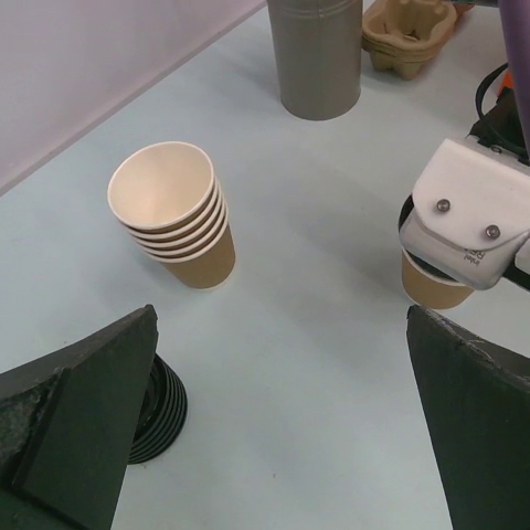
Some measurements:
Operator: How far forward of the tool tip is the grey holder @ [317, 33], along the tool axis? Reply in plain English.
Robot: 38.7 cm along the approach axis.
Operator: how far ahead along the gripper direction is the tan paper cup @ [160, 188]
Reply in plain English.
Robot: 22.0 cm more.
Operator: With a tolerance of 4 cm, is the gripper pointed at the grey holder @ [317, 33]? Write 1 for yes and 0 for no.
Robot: 0
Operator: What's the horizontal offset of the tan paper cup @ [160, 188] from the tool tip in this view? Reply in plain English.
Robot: Approximately 10.9 cm left.
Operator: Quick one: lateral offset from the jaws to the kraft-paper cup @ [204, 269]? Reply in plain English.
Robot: From here, 7.3 cm left.
